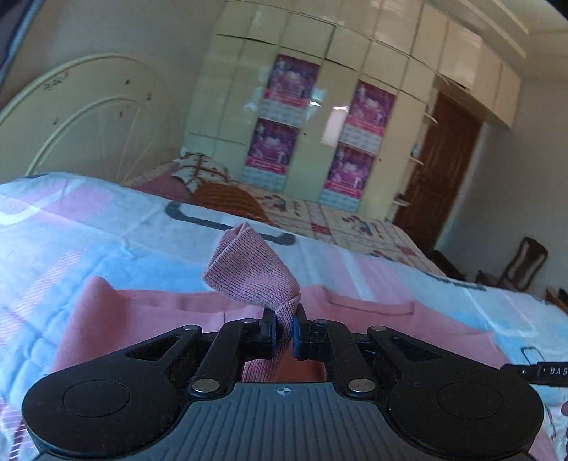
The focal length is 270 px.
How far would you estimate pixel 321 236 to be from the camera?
4.402 ft

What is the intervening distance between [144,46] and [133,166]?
68.0 cm

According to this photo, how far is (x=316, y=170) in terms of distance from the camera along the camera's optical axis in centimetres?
230.3

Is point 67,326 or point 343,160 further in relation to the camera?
point 343,160

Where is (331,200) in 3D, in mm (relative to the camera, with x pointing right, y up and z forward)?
(412, 428, 2430)

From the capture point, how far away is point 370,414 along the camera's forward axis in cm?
5.0

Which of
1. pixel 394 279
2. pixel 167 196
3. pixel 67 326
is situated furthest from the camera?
pixel 167 196

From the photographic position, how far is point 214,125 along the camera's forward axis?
81.02 inches

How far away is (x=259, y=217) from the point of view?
124.9 cm

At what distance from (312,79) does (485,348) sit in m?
2.28

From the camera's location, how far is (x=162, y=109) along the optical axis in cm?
140.4

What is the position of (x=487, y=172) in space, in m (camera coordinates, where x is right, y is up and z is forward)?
(2.558, 0.940, 2.584)

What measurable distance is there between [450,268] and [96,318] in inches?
142.88

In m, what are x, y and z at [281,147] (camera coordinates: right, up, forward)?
(-0.046, 0.856, 2.197)

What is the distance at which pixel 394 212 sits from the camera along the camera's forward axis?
286.9cm

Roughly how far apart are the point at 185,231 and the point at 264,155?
2.04 meters

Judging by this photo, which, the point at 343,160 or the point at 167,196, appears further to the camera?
the point at 343,160

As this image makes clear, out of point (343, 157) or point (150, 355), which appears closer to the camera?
point (150, 355)

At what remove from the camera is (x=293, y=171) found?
228.9 centimetres

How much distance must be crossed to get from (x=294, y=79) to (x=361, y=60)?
25.28 inches

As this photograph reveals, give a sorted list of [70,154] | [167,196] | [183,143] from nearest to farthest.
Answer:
[70,154]
[167,196]
[183,143]

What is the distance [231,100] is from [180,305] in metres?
2.22

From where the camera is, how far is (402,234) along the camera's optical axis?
1800 mm
